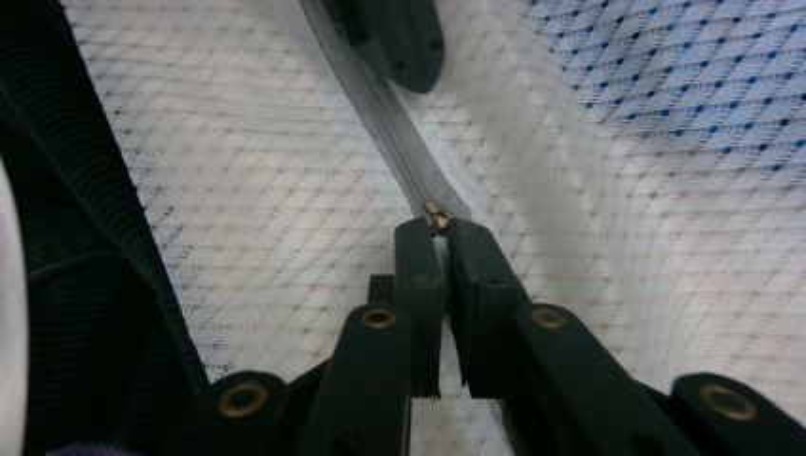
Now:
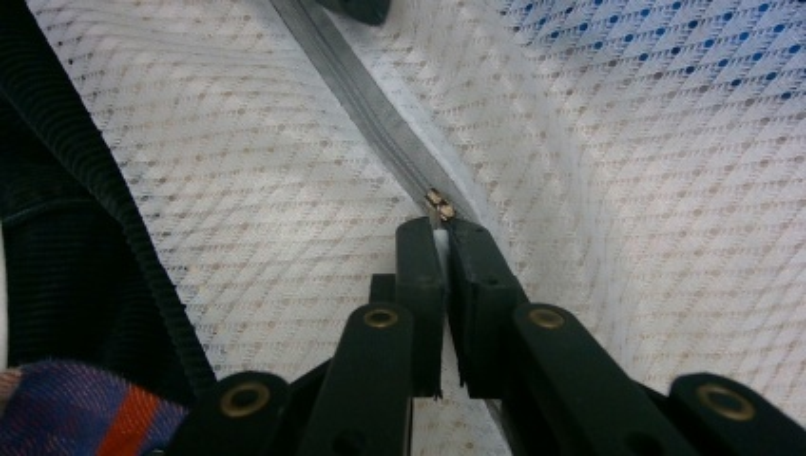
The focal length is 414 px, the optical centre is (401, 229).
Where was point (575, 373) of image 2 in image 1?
on the gripper
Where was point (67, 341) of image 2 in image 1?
[87, 405]
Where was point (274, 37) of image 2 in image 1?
[327, 103]
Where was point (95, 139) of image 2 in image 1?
[134, 200]
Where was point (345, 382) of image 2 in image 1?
on the gripper
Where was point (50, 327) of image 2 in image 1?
[70, 391]
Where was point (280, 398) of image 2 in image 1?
on the gripper
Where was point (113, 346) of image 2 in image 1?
[133, 409]
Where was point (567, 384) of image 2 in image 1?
on the gripper
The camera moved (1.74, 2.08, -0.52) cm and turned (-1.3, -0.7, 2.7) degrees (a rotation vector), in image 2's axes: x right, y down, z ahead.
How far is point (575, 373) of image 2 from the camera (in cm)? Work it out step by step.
In image 1: it moves with the camera, so can't triangulate
Depth by eye ≈ 5.8 cm
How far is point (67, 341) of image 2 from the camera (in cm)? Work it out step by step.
In image 1: (87, 405)
Lens distortion: small
With the camera's turn undone = (87, 405) rotated by (1.3, 0.7, -2.7) degrees = (106, 407)
Shift in y = 407 - 341 = 66 px
Pixels from centre = 407 - 229 = 178 px
Depth = (focal length · move down - pixels from centre · move ahead) / shift = (414 · 2.08 - 178 · (-0.52)) / 66 = (861.12 - (-92.56)) / 66 = 953.68 / 66 = 14.4 cm
